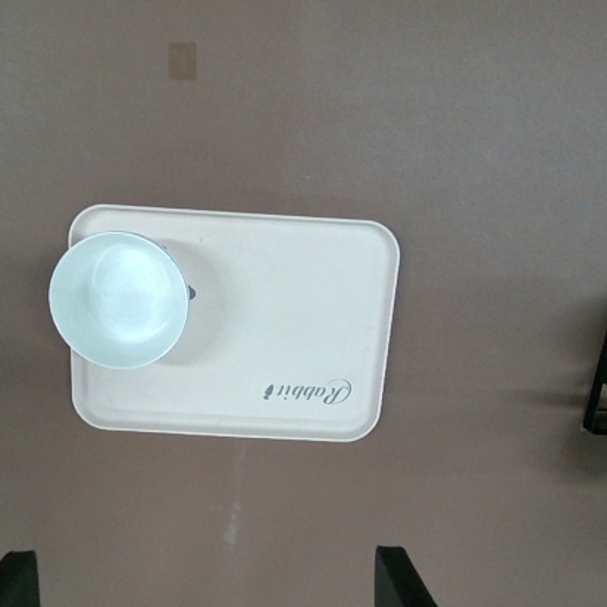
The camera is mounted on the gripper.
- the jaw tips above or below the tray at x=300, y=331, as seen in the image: Below.
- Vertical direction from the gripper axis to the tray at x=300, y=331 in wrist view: Up.
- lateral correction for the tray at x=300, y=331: Right 6.3 centimeters.
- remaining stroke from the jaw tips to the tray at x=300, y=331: 39.4 centimeters.
